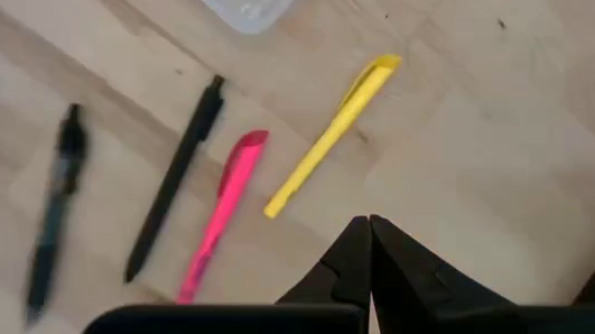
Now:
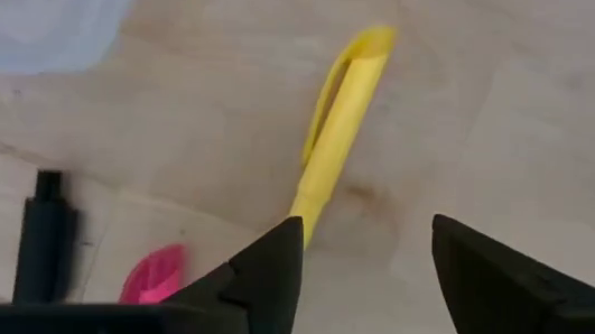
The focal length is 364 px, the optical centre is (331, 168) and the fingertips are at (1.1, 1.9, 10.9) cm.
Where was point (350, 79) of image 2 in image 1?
[373, 75]
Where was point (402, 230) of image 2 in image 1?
[377, 162]
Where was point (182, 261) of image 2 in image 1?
[265, 139]
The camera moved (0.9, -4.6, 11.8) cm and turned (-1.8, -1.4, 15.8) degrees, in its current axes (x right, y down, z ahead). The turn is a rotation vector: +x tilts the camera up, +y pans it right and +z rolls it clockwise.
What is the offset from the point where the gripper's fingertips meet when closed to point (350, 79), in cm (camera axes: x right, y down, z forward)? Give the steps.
In image 1: (373, 75)
Lens distortion: small
With the camera's turn undone = (373, 75) rotated by (1.8, 1.4, -15.8) degrees = (354, 53)
Disparity in y = 53 - 79 = -26 px
Pixels from centre = 53 - 168 = -115 px
Depth = (focal length * move down - pixels from centre * move ahead) / disparity = (364 * (-4.6) - (-115) * 11.8) / (-26) = (-1674.4 - (-1357)) / (-26) = -317.4 / (-26) = 12.2 cm
Right of the camera = (x - centre x) * depth / focal length = (350 - 331) * 12.2 / 364 = 0.6 cm
Down from the camera = (y - centre y) * depth / focal length = (79 - 168) * 12.2 / 364 = -3.0 cm
Offset = (right, down, depth) - fingertips = (0.6, -3.0, 12.2) - (1.1, 1.9, 10.9) = (-0.5, -4.9, 1.3) cm
Would closing now pinch that exact spot? no
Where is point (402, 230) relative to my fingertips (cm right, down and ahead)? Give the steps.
In image 1: (377, 162)
Lens distortion: small
With the camera's turn undone = (377, 162) rotated by (1.8, 1.4, -15.8) degrees = (381, 137)
Disparity in y = 137 - 230 = -93 px
Pixels from centre = 137 - 168 = -31 px
Depth = (focal length * move down - pixels from centre * move ahead) / disparity = (364 * (-4.6) - (-31) * 11.8) / (-93) = (-1674.4 - (-365.8)) / (-93) = -1308.6 / (-93) = 14.1 cm
Right of the camera = (x - centre x) * depth / focal length = (402 - 331) * 14.1 / 364 = 2.8 cm
Down from the camera = (y - centre y) * depth / focal length = (230 - 168) * 14.1 / 364 = 2.4 cm
Offset = (right, down, depth) - fingertips = (2.8, 2.4, 14.1) - (1.1, 1.9, 10.9) = (1.7, 0.5, 3.2) cm
Would closing now pinch that exact spot? no
